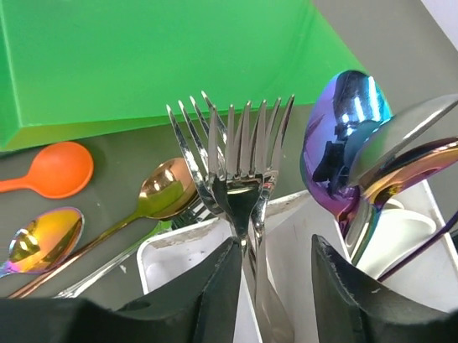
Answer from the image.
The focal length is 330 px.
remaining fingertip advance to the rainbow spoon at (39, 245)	3.1 cm.
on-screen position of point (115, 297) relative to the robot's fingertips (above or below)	Below.
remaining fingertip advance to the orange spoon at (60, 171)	8.2 cm.
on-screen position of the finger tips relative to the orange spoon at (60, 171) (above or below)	Below.
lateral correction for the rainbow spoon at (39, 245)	Left.
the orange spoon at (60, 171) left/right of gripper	Left.
